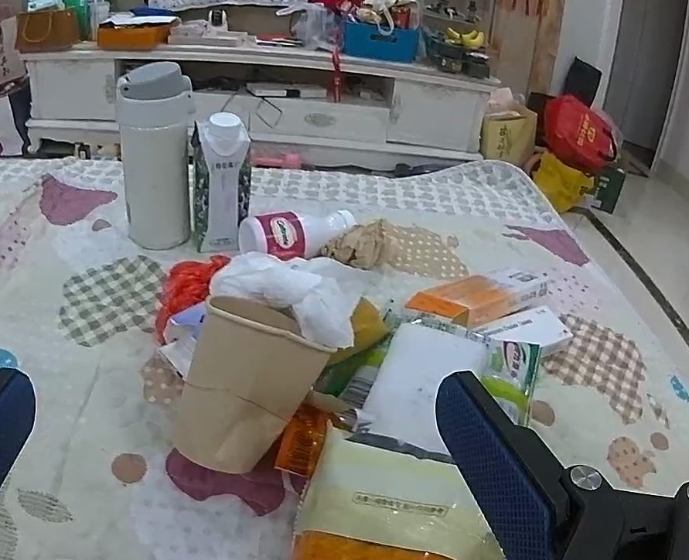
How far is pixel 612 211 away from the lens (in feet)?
6.991

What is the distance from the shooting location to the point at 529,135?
191.8cm

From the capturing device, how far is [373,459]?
0.222m

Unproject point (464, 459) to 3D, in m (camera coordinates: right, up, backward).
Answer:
(0.029, -0.041, -0.104)

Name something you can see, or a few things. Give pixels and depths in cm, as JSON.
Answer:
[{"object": "milk carton", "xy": [224, 182], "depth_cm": 41.5}, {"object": "brown paper cup", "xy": [243, 383], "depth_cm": 23.5}, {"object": "yellow-orange snack bag", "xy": [390, 545], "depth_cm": 17.5}, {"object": "tipped pink-labelled bottle", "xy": [294, 232], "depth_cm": 42.6}, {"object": "tall white thermos", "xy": [155, 158], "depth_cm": 38.7}]

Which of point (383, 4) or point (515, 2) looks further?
point (515, 2)

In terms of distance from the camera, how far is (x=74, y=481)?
0.229m

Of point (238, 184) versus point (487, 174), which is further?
point (487, 174)

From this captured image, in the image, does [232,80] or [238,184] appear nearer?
[238,184]

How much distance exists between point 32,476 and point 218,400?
129 millimetres

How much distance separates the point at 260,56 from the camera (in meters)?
1.628

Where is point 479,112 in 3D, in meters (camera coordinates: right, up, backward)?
(0.580, 0.665, -1.834)

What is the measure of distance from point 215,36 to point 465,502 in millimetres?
1897

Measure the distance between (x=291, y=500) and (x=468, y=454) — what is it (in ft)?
0.615

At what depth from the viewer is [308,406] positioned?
0.285m

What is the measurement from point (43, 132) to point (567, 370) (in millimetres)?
2043

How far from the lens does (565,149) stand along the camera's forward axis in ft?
5.901

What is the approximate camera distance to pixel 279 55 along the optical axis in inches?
64.37
